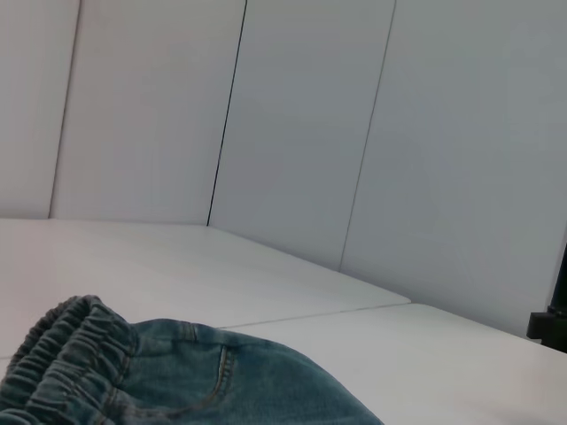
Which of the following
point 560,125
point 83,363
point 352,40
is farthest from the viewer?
point 352,40

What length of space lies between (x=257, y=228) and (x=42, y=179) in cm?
46.4

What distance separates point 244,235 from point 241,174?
0.476ft

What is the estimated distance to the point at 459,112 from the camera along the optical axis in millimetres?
950

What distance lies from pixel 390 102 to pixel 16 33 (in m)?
0.68

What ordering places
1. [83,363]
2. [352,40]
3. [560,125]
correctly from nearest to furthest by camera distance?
[83,363], [560,125], [352,40]

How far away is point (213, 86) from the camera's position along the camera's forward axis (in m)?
1.26

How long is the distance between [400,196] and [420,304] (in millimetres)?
202

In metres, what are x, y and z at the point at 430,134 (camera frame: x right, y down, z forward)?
(0.276, -0.148, 0.983)

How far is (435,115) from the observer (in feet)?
3.21

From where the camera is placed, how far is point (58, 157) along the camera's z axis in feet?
3.42

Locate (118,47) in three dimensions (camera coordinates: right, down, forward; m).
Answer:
(-0.315, -0.333, 1.076)

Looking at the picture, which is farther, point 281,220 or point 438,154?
point 281,220

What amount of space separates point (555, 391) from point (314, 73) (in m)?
0.78

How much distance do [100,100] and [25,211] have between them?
0.843 feet

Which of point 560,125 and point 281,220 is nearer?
point 560,125

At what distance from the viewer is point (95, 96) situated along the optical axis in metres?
1.06

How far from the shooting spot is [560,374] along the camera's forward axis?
673 mm

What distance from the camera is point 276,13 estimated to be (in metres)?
1.24

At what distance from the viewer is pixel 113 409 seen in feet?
1.04

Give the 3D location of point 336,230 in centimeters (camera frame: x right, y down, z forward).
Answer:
(11.9, 3.1, 110.5)

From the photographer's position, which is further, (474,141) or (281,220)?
(281,220)

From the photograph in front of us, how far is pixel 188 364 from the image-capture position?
1.271 ft
